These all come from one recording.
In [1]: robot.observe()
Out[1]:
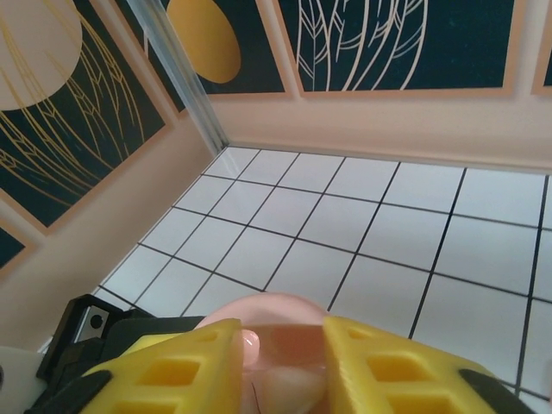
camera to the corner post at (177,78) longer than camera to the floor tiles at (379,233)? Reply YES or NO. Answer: YES
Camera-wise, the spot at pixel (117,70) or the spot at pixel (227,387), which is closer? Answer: the spot at pixel (227,387)
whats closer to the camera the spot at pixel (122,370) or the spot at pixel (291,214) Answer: Looks like the spot at pixel (122,370).
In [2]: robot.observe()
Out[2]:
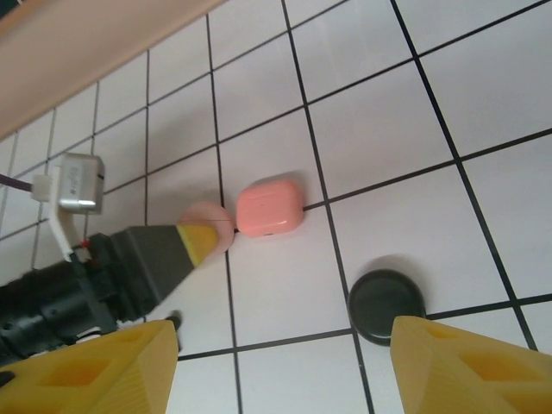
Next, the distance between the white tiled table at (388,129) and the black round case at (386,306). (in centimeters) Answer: Close to 13.9 centimetres.
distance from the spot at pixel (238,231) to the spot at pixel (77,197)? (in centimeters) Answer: Looks like 13.1 centimetres.
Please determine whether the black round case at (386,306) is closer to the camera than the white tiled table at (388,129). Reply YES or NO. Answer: YES
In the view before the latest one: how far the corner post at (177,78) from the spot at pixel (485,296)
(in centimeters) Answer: roughly 68.0 centimetres
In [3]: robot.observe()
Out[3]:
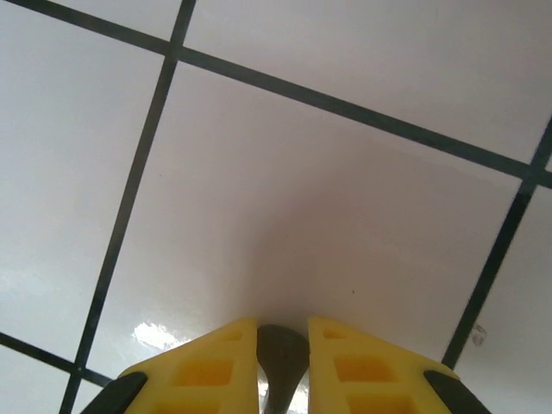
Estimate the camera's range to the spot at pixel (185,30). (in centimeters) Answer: Roughly 9.2 centimetres.
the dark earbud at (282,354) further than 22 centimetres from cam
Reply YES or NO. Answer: NO
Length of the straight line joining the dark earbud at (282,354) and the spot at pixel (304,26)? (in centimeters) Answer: They're about 8.8 centimetres apart.
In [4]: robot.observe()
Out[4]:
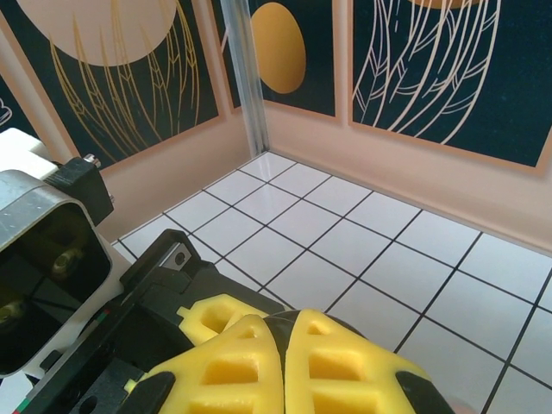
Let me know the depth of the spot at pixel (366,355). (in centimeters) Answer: About 6.9 centimetres from the camera.
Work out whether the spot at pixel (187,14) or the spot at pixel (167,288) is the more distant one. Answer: The spot at pixel (187,14) is further away.
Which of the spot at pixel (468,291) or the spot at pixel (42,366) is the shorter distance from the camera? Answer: The spot at pixel (42,366), it seems.
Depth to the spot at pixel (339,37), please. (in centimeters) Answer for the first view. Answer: Estimated at 51.2 centimetres.
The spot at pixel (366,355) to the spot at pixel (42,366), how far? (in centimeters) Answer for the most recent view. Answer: About 11.6 centimetres, straight-line.
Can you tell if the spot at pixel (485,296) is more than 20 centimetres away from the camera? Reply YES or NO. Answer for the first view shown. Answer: YES
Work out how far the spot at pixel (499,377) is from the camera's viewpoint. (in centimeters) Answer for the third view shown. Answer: 9.1 centimetres, roughly.
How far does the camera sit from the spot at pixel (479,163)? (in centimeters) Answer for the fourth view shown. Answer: The depth is 52.6 centimetres.
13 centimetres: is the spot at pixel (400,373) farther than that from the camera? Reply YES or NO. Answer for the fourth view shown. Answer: NO
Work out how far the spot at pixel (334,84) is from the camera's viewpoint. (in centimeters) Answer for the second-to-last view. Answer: It's about 8.9 centimetres away.
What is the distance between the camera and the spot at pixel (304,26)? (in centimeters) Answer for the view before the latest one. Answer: Close to 8.8 centimetres.
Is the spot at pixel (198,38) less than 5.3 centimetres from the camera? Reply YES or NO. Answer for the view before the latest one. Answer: NO
